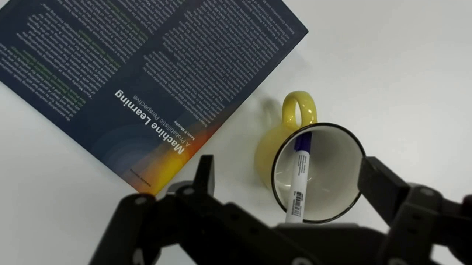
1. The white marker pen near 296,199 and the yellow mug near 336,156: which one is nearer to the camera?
the white marker pen
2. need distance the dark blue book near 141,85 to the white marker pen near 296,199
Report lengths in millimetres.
about 178 millimetres
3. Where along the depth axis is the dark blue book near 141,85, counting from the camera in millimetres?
about 254 millimetres
